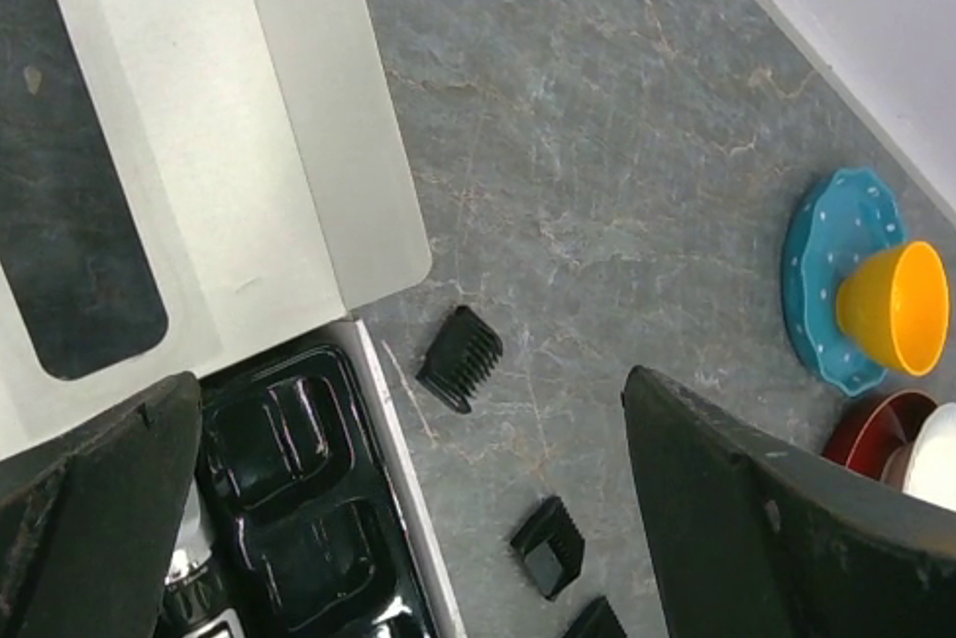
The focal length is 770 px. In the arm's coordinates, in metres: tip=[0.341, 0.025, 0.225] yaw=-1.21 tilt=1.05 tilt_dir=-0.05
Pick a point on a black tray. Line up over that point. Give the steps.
Black tray: at (293, 476)
Spot straight below the gripper: (166, 358)
Offset right in the picture ≈ 0.057 m
Offset up in the picture ≈ -0.052 m
Picture right, in the arm's axes = (cos(yaw), sin(yaw)) = (cos(-1.21), sin(-1.21)) = (0.353, -0.936)
Picture up, in the arm's axes = (-sin(yaw), cos(yaw)) = (0.936, 0.353)
Move = offset right × picture right + offset up × picture up = 0.057 × (0.353, -0.936) + (-0.052) × (0.936, 0.353) = (-0.029, -0.072) m
Goal = tip + move = (0.341, 0.025) + (-0.029, -0.072) = (0.312, -0.047) m
Distance to move = √((-0.029)² + (-0.072)²) = 0.078 m
Lined up already (within 0.02 m)? 0.078 ≥ 0.02, so no
